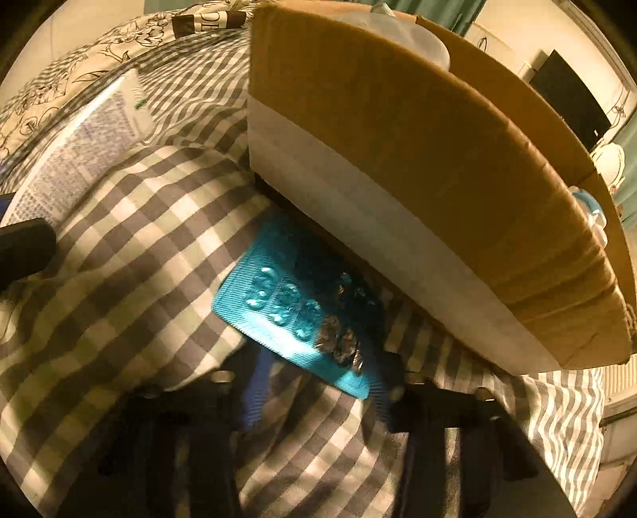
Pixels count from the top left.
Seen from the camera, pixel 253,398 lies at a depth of 2.8 in.
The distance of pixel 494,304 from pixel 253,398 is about 3.4 in.
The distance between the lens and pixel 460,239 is 2.4 in.
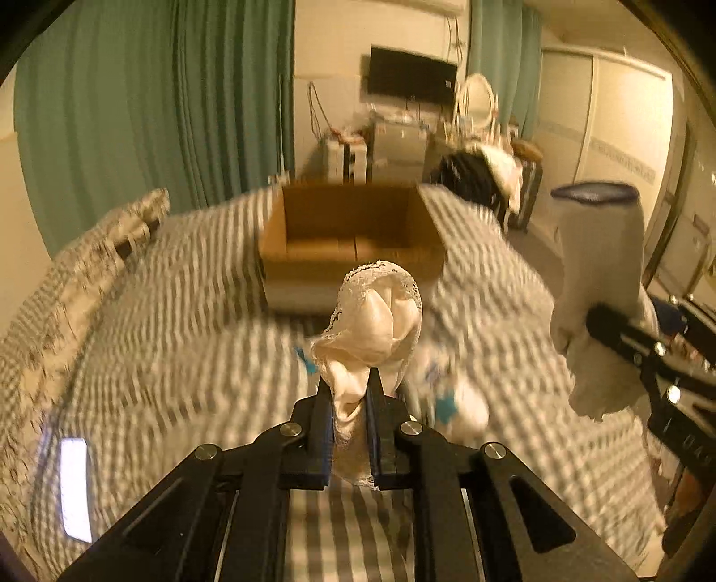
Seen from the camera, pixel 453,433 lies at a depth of 7.1 in.
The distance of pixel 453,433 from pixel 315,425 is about 5.9 in.
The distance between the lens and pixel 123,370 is 11.7 in.
